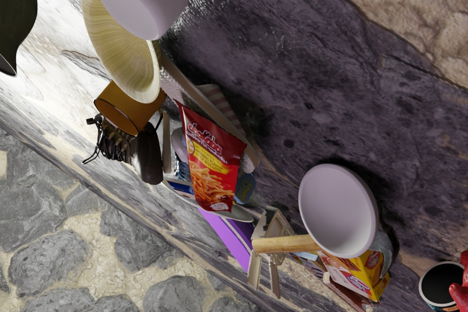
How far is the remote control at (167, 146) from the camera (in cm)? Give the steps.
Edge pixels: (165, 112), (167, 174)
Real span across the view: about 12.3 cm
Span in the image = sqrt((167 - 165)^2 + (174 - 112)^2) = 62 px
Focal length: about 480 px
Depth = focal length * real span / span in the image = 480 * 12.3 / 62 = 95.2 cm
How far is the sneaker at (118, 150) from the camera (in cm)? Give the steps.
Edge pixels: (82, 161), (163, 161)
Real span across the view: about 16.0 cm
Span in the image = 163 - 82 = 81 px
Depth = focal length * real span / span in the image = 480 * 16.0 / 81 = 94.8 cm
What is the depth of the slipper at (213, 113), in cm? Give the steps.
Edge pixels: (162, 50), (254, 169)
Real span across the view: about 24.1 cm
Span in the image = sqrt((254 - 162)^2 + (169 - 50)^2) = 150 px
Depth = focal length * real span / span in the image = 480 * 24.1 / 150 = 77.1 cm
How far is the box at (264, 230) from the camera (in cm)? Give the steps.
Edge pixels: (277, 208), (258, 289)
Real span across the view: about 18.7 cm
Span in the image = sqrt((277 - 258)^2 + (289 - 208)^2) = 83 px
Depth = focal length * real span / span in the image = 480 * 18.7 / 83 = 108.1 cm
